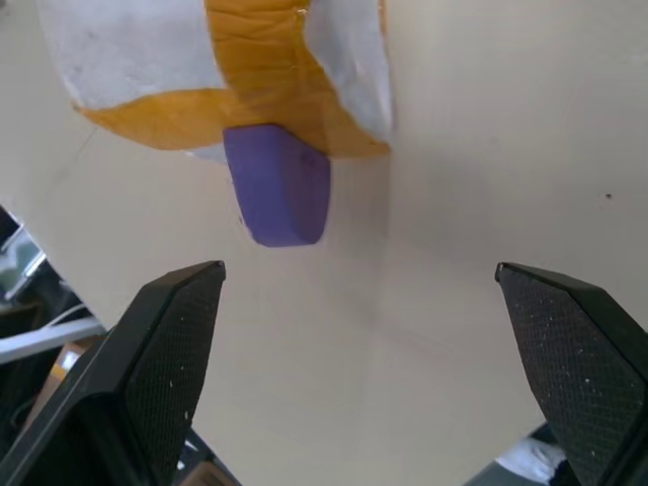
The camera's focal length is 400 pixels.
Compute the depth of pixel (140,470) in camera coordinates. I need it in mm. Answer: 61 millimeters
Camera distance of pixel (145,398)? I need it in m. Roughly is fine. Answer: 0.06 meters
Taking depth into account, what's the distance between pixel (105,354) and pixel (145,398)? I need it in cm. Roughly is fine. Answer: 1 centimeter
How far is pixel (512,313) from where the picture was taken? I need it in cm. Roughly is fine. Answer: 10 centimeters
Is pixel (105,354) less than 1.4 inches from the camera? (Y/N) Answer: N
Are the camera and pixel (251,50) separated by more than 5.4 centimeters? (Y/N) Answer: Y
